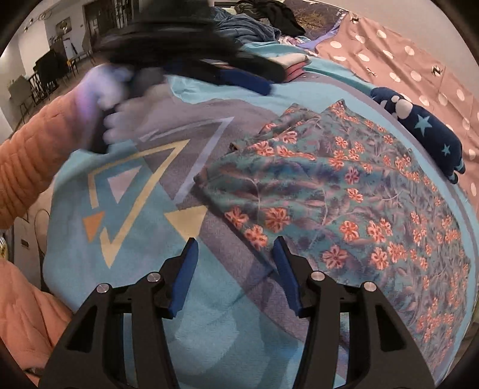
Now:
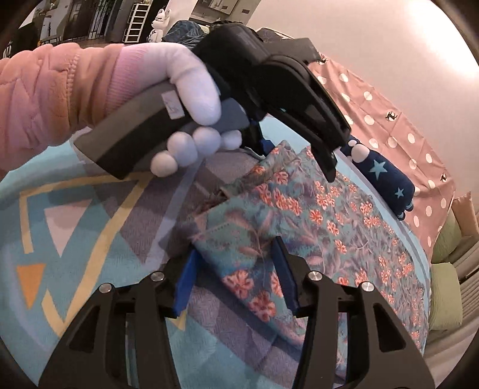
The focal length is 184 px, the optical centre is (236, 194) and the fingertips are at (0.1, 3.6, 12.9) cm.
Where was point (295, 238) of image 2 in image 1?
[293, 182]
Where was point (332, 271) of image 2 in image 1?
[335, 214]
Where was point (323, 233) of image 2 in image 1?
[334, 181]
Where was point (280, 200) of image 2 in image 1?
[288, 154]
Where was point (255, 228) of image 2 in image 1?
[249, 176]
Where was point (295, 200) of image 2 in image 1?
[307, 154]
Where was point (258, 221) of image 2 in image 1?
[252, 171]
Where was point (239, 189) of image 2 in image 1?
[249, 143]
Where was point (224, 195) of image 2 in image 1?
[236, 149]
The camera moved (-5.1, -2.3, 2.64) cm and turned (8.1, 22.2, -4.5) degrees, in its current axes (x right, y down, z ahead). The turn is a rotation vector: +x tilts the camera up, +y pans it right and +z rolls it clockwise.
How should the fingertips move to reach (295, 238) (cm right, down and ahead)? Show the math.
In image 1: (293, 182)
Lens distortion: small
With the camera's turn undone = (293, 182) rotated by (-8.1, -22.2, 4.5) degrees = (220, 210)
Shift in x = 220 - 295 = -75 px
Pixels from centre = 220 - 236 = -16 px
Depth = (focal length × move right - pixels from centre × move ahead) / shift = (184 × (-5.1) - (-16) × 2.64) / (-75) = (-938.4 - (-42.24)) / (-75) = -896.16 / (-75) = 11.9 cm
Right of the camera ≈ 4.0 cm
Down from the camera ≈ 2.9 cm
From the fingertips = (right, down, depth) - fingertips = (4.0, 2.9, 11.9) - (0.1, 3.6, 12.9) = (3.9, -0.7, -1.0) cm
Would the fingertips close on that exact spot? maybe
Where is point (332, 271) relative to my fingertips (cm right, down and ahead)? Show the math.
In image 1: (335, 214)
Lens distortion: large, but it has little effect on this depth
With the camera's turn undone = (335, 214) rotated by (-8.1, -22.2, 4.5) degrees = (254, 242)
Shift in x = 254 - 332 = -78 px
Pixels from centre = 254 - 236 = 18 px
Depth = (focal length × move right - pixels from centre × move ahead) / shift = (184 × (-5.1) - 18 × 2.64) / (-78) = (-938.4 - 47.52) / (-78) = -985.92 / (-78) = 12.6 cm
Right of the camera ≈ 7.8 cm
Down from the camera ≈ 6.3 cm
From the fingertips = (right, down, depth) - fingertips = (7.8, 6.3, 12.6) - (0.1, 3.6, 12.9) = (7.7, 2.7, -0.3) cm
Would the fingertips close on that exact spot? no
